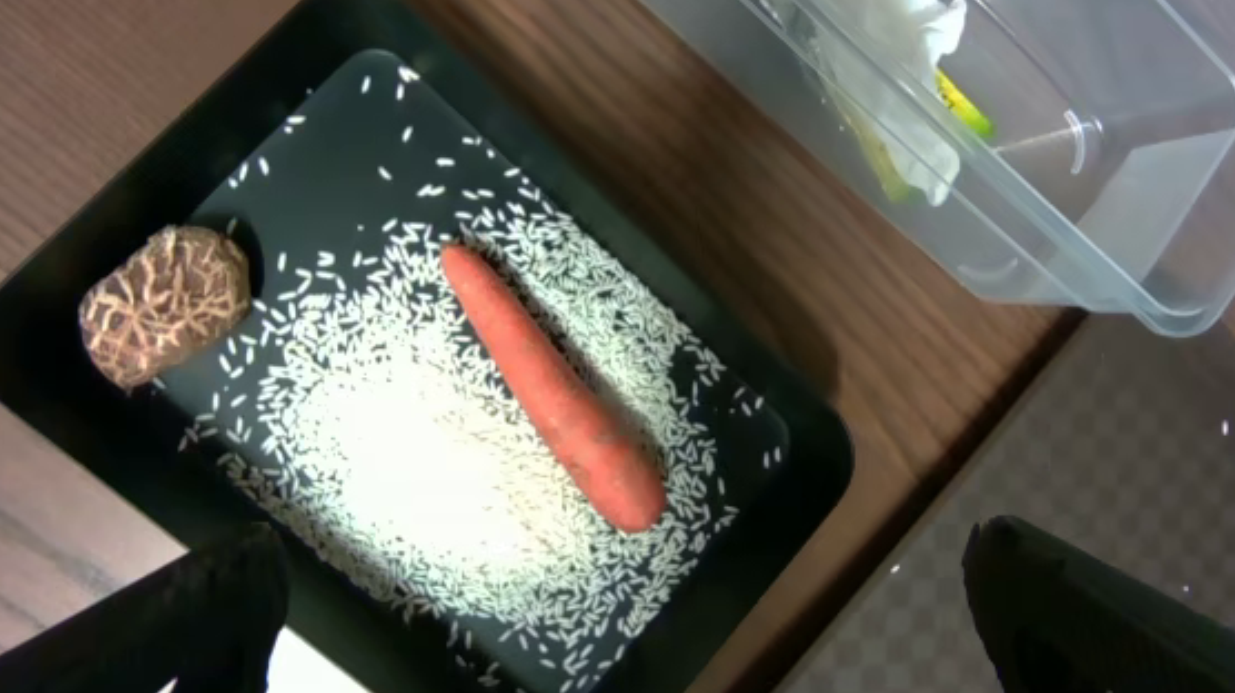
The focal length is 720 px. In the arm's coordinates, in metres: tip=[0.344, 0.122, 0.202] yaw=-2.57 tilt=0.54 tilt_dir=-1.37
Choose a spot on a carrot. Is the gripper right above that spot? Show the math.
Carrot: pixel (591, 443)
Where the gripper would land: (520, 408)
Error right in the picture ≈ 0.027 m
Error up in the picture ≈ -0.012 m
Picture right, in the arm's axes = (cos(yaw), sin(yaw)) = (cos(-2.57), sin(-2.57)) = (-0.841, -0.541)
Picture up, in the arm's axes = (-sin(yaw), cos(yaw)) = (0.541, -0.841)
Move = error right × picture right + error up × picture up = 0.027 × (-0.841, -0.541) + (-0.012) × (0.541, -0.841) = (-0.029, -0.005) m
Target = tip + move = (0.344, 0.122) + (-0.029, -0.005) = (0.315, 0.117) m
Length of the move = √((-0.029)² + (-0.005)²) = 0.029 m
Lined up (within 0.02 m)? 0.029 ≥ 0.02, so no
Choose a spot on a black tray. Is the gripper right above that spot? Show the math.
Black tray: pixel (114, 427)
Where the gripper would land: (520, 408)
Error right in the picture ≈ -0.150 m
Error up in the picture ≈ -0.007 m
Picture right, in the arm's axes = (cos(yaw), sin(yaw)) = (cos(-2.57), sin(-2.57)) = (-0.841, -0.541)
Picture up, in the arm's axes = (-sin(yaw), cos(yaw)) = (0.541, -0.841)
Move = error right × picture right + error up × picture up = -0.150 × (-0.841, -0.541) + (-0.007) × (0.541, -0.841) = (0.122, 0.087) m
Target = tip + move = (0.344, 0.122) + (0.122, 0.087) = (0.466, 0.209) m
Length of the move = √(0.122² + 0.087²) = 0.150 m
Lined up (within 0.02 m)? 0.150 ≥ 0.02, so no
